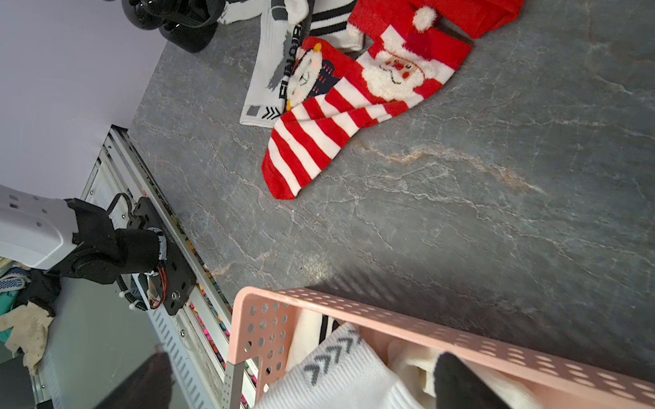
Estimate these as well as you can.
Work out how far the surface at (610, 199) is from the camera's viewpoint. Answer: The depth of the surface at (610, 199) is 22.5 centimetres.
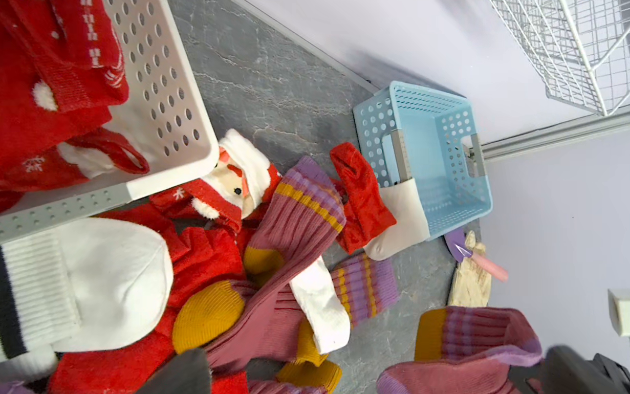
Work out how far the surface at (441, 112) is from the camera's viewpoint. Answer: The depth of the surface at (441, 112) is 65.7 centimetres.
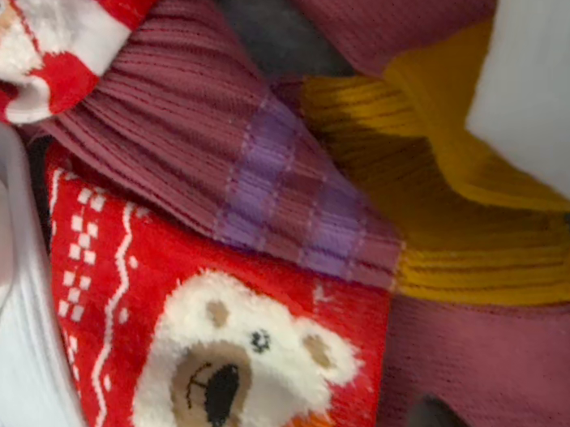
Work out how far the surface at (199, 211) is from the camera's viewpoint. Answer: The depth of the surface at (199, 211) is 12.7 centimetres.
